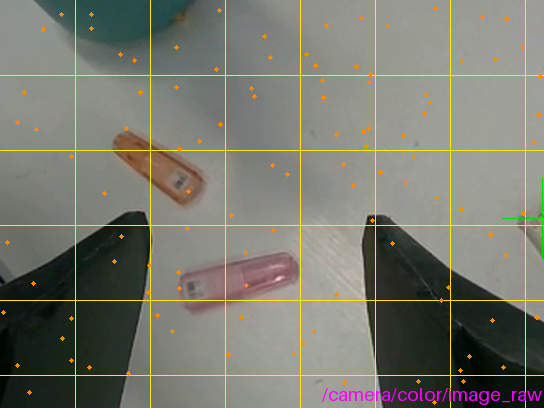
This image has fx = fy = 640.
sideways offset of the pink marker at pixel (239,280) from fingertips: Left by 22 millimetres
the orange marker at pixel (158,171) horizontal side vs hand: Left
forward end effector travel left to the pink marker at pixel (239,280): 136 millimetres
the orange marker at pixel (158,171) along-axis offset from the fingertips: 221 millimetres
